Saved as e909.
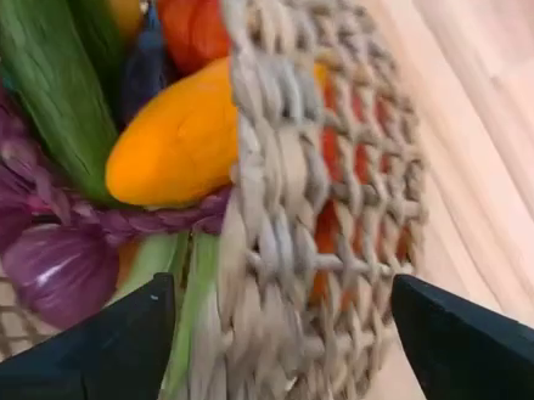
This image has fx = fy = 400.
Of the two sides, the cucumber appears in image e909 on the left.
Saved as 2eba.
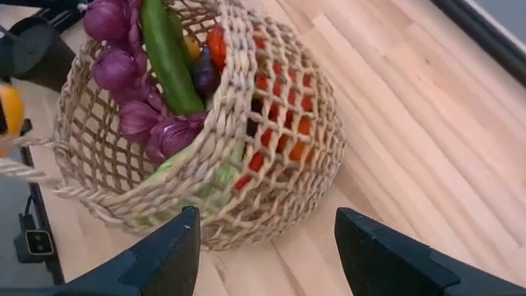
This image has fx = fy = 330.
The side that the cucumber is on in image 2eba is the left.
